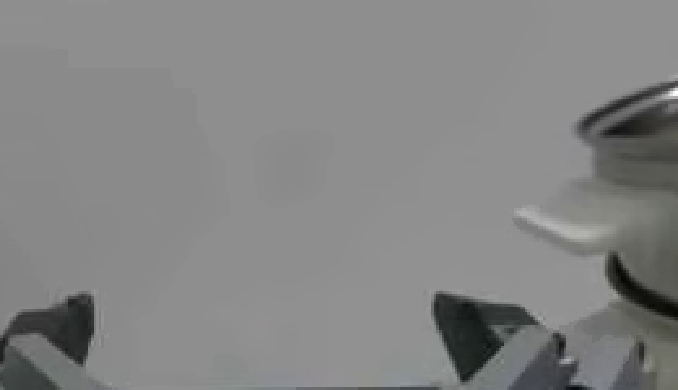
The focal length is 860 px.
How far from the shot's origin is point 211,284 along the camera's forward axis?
0.72 metres

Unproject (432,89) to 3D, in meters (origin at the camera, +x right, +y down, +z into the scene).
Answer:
(0.074, -0.087, 0.713)

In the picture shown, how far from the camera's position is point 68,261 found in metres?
0.71

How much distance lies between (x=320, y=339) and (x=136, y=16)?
311mm

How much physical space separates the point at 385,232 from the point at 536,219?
35.8cm

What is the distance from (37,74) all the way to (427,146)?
0.33 meters

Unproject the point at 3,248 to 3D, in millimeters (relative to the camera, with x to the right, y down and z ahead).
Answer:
(-288, 47, 709)

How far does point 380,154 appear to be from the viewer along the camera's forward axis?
2.354ft

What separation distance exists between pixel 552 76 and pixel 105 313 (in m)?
0.42

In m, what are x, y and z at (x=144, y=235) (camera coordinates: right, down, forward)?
(-0.166, 0.034, 0.715)

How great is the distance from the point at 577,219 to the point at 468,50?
0.38 meters

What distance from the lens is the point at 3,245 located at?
27.90 inches

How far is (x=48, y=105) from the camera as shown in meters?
0.69

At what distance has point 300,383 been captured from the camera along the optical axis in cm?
74.1

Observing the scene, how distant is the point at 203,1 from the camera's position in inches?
27.18

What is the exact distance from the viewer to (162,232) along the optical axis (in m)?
0.72

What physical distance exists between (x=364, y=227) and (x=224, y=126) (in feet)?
0.47

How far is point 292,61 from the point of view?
0.70 meters
